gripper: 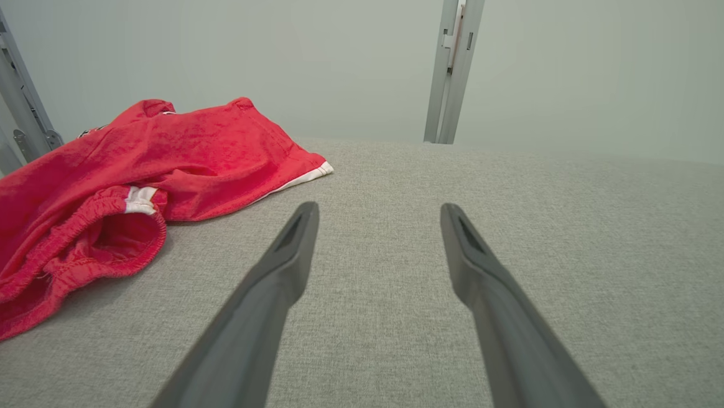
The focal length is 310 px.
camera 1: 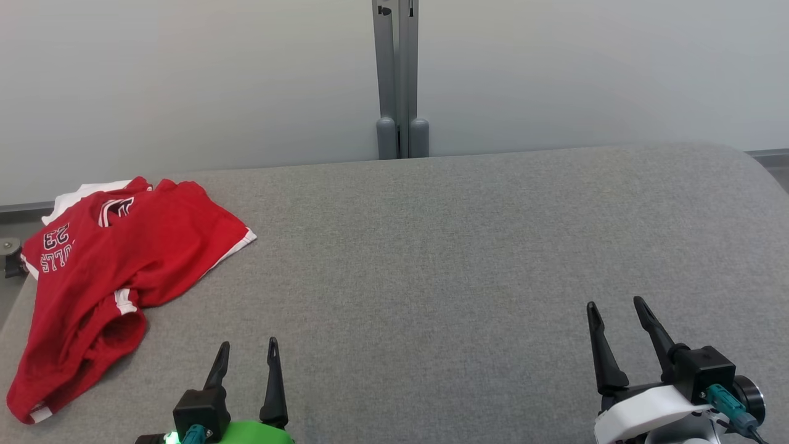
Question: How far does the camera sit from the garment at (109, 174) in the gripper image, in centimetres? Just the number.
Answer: 23

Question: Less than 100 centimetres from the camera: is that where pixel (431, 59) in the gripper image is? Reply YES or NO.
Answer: YES

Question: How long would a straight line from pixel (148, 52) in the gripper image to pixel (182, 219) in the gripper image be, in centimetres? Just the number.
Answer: 63

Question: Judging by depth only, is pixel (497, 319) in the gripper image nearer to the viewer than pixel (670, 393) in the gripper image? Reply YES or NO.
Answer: YES

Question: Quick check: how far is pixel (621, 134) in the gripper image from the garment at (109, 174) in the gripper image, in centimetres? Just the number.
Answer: 101

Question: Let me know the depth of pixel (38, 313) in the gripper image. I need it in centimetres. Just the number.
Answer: 20

